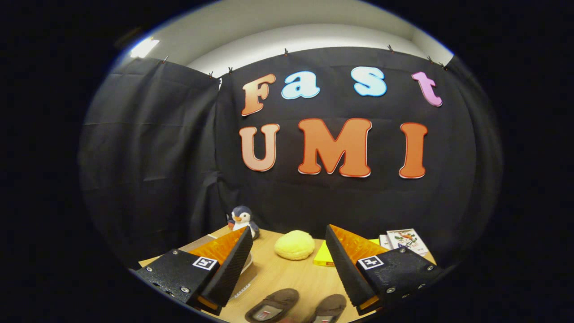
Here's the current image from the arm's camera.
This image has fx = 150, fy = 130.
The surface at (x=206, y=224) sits 0.945 metres from the camera.
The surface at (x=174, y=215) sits 0.758 metres from the camera.
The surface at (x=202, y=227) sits 0.896 metres from the camera.
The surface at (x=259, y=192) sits 0.933 metres from the camera.
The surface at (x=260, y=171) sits 0.916 metres from the camera.
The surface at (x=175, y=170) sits 0.795 metres from the camera.
